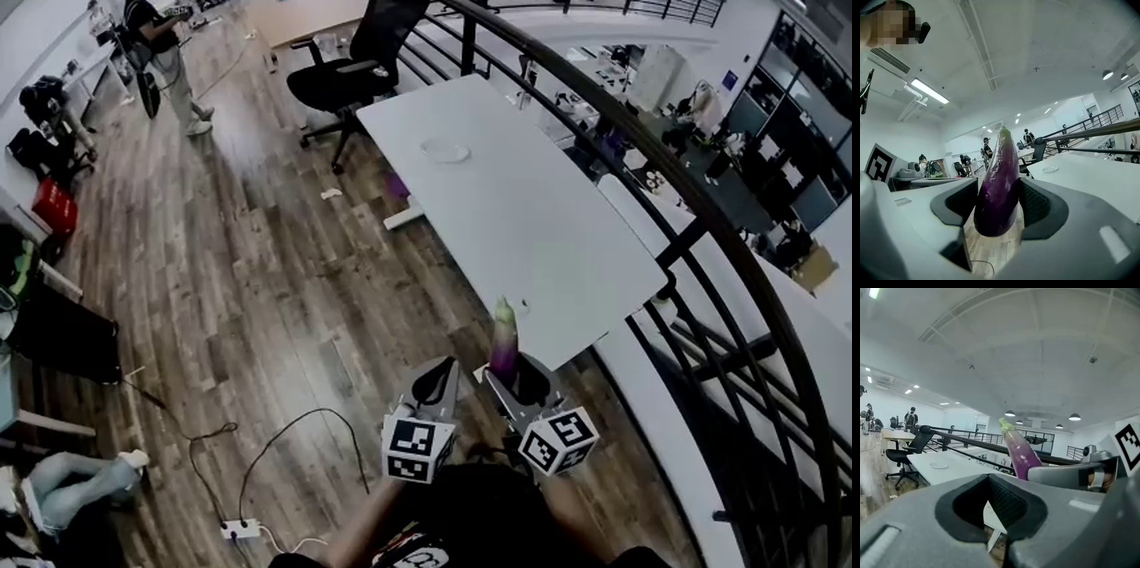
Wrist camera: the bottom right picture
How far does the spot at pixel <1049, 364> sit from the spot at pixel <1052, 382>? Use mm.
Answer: Around 1066 mm.
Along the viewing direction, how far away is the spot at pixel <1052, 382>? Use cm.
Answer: Its depth is about 375.4 cm.
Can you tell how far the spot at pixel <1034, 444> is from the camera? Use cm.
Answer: About 876.8 cm from the camera.
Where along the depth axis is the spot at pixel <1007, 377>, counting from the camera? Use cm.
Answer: It's about 395.2 cm away.
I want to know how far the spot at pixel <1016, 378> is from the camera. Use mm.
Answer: I'd say 3966 mm.
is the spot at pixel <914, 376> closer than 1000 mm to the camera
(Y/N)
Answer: N
